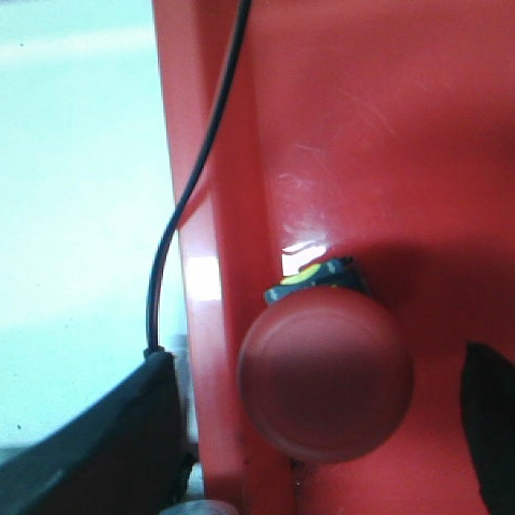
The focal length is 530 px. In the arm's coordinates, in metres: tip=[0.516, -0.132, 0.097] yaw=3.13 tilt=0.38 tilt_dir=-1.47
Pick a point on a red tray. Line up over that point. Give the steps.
Red tray: at (460, 161)
Going straight down, the gripper lands at: (331, 390)
Error right in the image ~ 0.044 m
Error up in the image ~ 0.062 m
Image right, in the arm's axes = (cos(yaw), sin(yaw)) = (cos(3.13), sin(3.13)) = (-1.000, 0.012)
Image up, in the arm's axes = (-sin(yaw), cos(yaw)) = (-0.012, -1.000)
Move = error right * image right + error up * image up = 0.044 * (-1.000, 0.012) + 0.062 * (-0.012, -1.000) = (-0.045, -0.061) m
Goal = tip + move = (0.516, -0.132) + (-0.045, -0.061) = (0.471, -0.193) m
Distance to move = sqrt((-0.045)**2 + (-0.061)**2) = 0.076 m
Lined up to begin with (within 0.02 m)? 0.076 >= 0.02, so no
